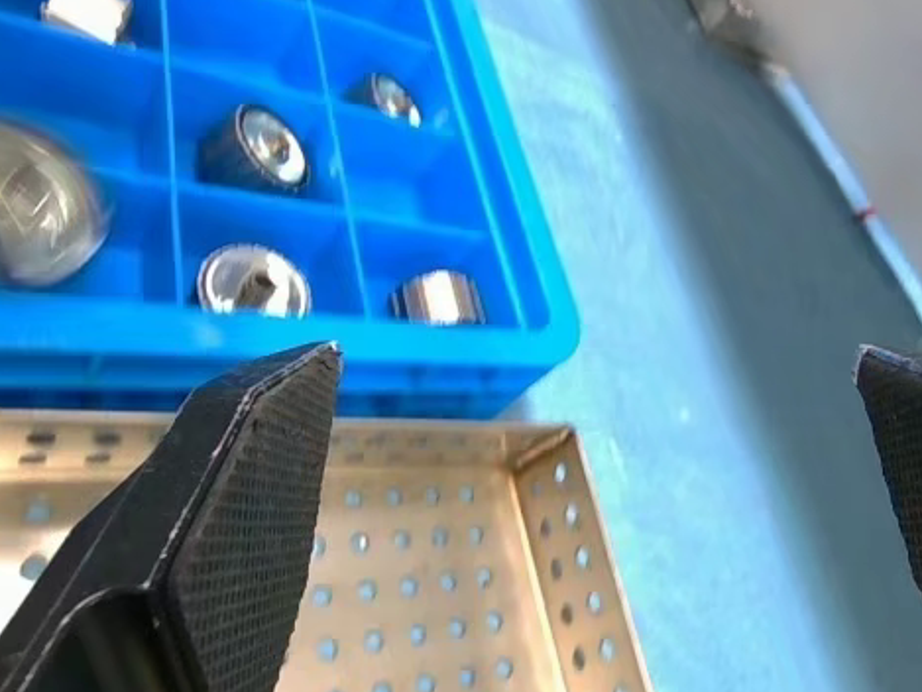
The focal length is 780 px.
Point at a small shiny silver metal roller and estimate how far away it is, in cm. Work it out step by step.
Pixel: (439, 297)
Edges: (390, 296), (478, 296)
Size in the image = 478 - 390 = 88 px
Actual size: about 3.1 cm
Depth = focal length * actual size / size in the image = 780 * 3.1 / 88 = 27.5 cm
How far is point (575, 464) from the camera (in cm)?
26.7
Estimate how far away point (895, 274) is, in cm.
60.2
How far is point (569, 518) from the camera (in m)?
0.264
